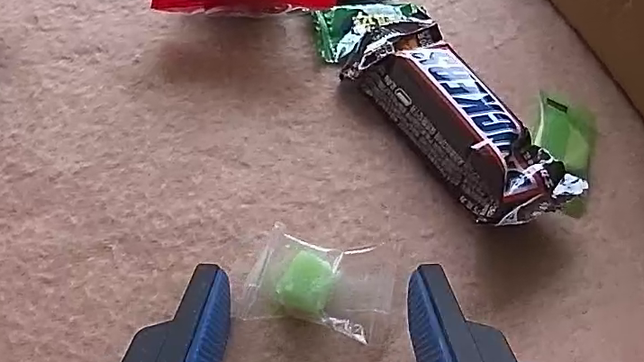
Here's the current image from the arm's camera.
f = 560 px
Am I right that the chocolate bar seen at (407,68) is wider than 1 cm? yes
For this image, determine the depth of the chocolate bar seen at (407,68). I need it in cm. 16.0 cm.
